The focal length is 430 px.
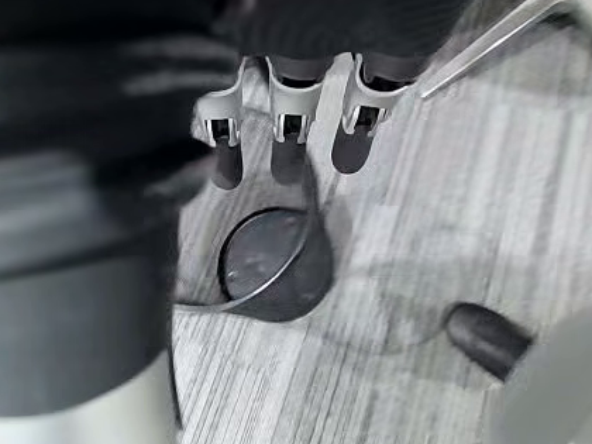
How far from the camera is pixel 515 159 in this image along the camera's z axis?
589 millimetres

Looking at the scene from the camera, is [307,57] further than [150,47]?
Yes

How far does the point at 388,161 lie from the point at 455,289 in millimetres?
200

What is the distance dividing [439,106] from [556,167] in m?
0.172

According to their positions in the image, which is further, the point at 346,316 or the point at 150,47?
the point at 346,316

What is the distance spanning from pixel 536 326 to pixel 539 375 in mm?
384

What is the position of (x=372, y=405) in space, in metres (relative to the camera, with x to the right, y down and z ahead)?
(0.092, 0.222, 0.536)

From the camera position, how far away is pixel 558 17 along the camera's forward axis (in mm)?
633

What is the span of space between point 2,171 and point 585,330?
19.3 centimetres

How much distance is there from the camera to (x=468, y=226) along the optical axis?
0.576m

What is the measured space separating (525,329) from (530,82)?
0.340 metres

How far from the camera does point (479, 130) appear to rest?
612mm

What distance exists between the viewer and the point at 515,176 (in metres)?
0.582

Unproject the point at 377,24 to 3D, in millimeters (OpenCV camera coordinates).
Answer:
(13, -33, 70)

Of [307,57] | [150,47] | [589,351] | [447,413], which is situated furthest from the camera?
[447,413]

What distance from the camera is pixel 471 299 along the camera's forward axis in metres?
0.549

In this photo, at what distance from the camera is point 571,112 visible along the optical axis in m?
0.592

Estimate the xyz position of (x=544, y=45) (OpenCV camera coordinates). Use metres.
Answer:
(0.357, -0.255, 0.627)

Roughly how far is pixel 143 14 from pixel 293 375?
22.27 inches

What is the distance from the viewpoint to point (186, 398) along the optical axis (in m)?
0.586

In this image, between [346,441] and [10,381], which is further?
[346,441]

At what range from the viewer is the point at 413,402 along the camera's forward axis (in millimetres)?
528

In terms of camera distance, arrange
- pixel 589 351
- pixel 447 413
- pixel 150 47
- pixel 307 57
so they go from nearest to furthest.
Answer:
pixel 150 47 < pixel 307 57 < pixel 589 351 < pixel 447 413
